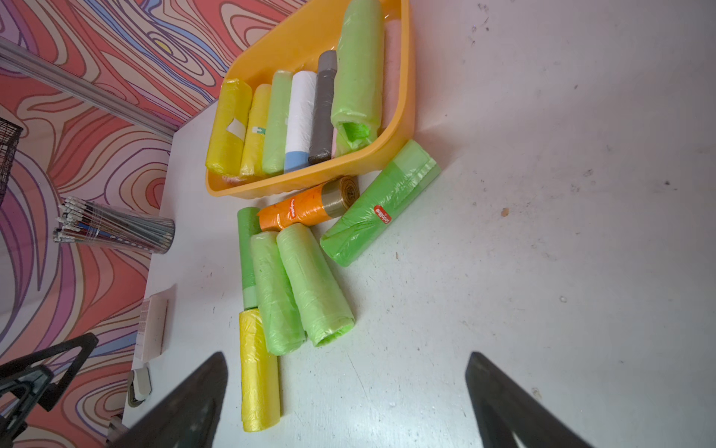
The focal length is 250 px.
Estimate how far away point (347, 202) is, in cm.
30.2
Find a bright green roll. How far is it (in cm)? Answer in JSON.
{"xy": [411, 170], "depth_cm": 25.2}
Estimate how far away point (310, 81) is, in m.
0.368
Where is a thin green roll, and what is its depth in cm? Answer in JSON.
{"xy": [356, 112], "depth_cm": 24.0}
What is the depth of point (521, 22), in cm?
26.1
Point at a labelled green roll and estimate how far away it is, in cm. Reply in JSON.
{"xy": [284, 332], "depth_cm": 30.1}
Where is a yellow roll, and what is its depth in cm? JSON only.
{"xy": [259, 363], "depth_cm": 32.4}
